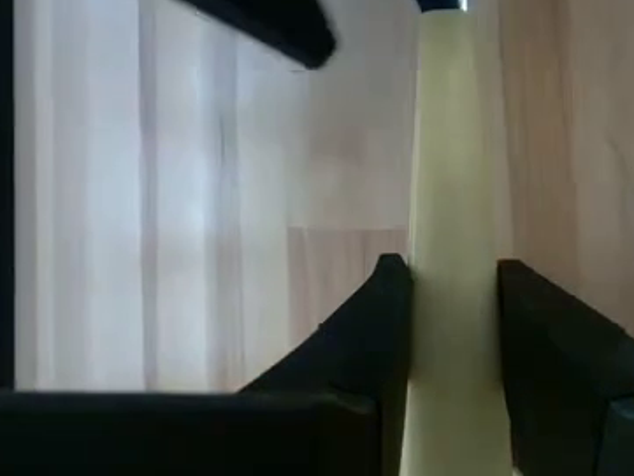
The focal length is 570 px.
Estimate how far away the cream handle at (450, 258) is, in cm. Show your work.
Actual size ≈ 1.5 cm
Endpoints: (410, 258), (494, 258)
Apparent size = 494 - 410 = 84 px
Distance from the camera = focal length × actual size / apparent size = 570 × 1.5 / 84 = 10.2 cm
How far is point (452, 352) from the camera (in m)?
0.099
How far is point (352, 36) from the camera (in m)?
0.154
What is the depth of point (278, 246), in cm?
17.3
